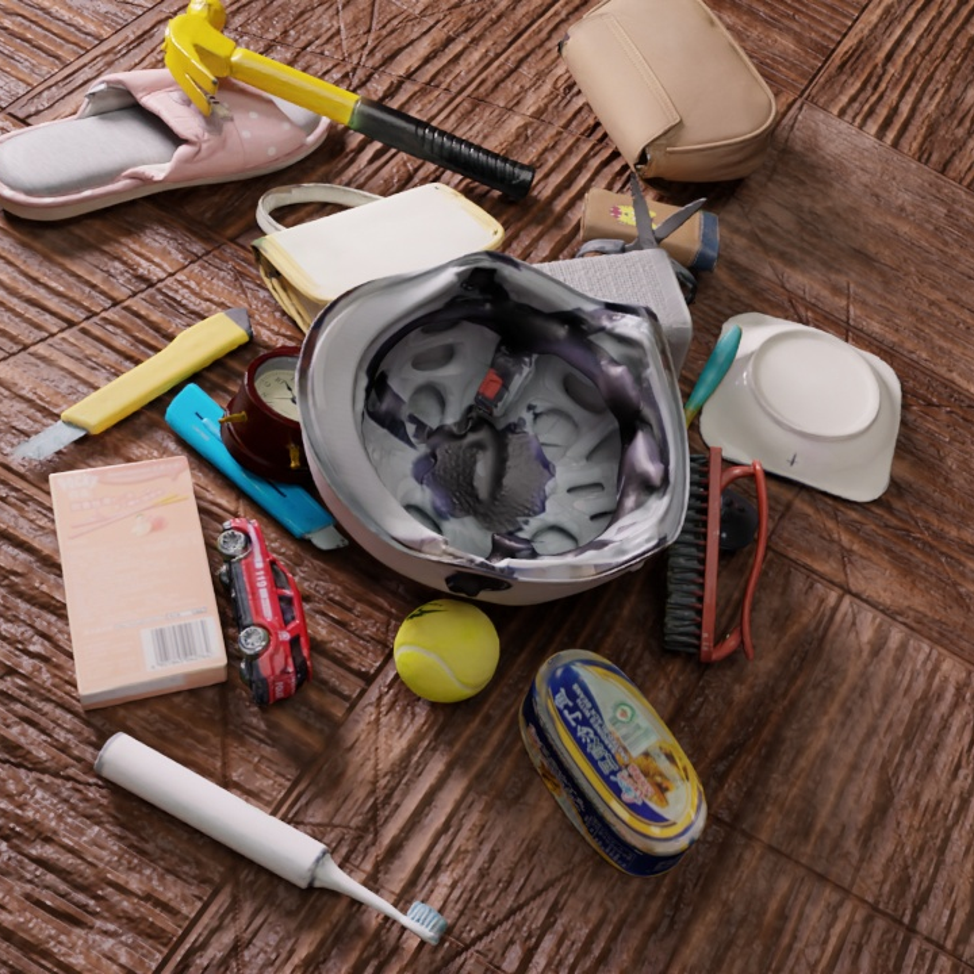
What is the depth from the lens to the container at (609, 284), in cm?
94.6
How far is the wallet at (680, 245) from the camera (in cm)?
104.2
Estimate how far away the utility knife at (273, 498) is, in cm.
84.4
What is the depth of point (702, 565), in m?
0.83
